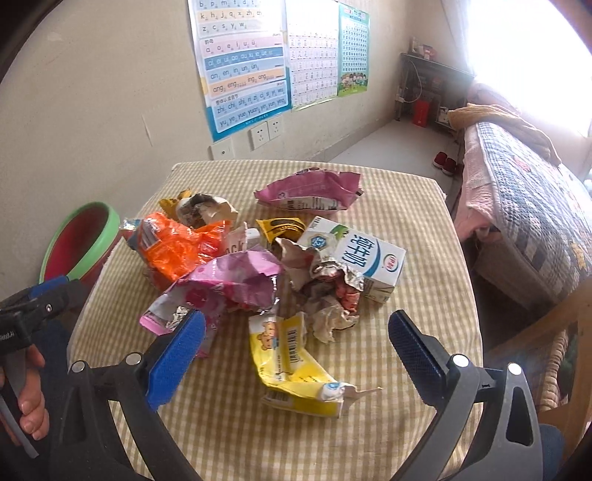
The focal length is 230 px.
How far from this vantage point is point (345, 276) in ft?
0.604

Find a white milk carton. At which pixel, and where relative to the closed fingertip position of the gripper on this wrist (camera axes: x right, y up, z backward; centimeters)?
(362, 255), offset (6.5, 3.1, -9.3)

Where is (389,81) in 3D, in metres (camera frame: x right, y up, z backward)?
(0.781, 1.410, -1.406)

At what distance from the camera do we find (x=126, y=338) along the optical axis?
204 mm

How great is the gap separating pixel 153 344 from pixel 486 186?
536 mm

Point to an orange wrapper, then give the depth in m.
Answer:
[177, 251], 0.195 m

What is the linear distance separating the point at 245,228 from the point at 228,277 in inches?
2.84

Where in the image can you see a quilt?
[528,214]

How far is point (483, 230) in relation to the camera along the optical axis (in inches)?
11.51

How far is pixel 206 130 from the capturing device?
0.606 meters

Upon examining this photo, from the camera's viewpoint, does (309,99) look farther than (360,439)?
Yes

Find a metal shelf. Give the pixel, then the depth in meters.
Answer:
(433,88), 1.533 meters

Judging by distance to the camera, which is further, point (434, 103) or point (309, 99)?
point (434, 103)

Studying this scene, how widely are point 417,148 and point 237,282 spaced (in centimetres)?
178.0

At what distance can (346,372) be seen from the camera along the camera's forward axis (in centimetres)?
18.5

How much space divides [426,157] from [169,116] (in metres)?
1.581

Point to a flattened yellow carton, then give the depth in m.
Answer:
(292, 365), 0.168 m

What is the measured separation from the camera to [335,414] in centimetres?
13.3

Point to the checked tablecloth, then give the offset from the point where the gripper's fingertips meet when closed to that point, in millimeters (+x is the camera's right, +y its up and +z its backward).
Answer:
[436,290], offset (166, -12, -102)

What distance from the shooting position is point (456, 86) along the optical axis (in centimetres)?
139.3

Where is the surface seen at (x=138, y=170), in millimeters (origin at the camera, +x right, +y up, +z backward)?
(-438, 219, -493)

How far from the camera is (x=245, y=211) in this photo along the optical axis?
330 mm

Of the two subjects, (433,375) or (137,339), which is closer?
(433,375)
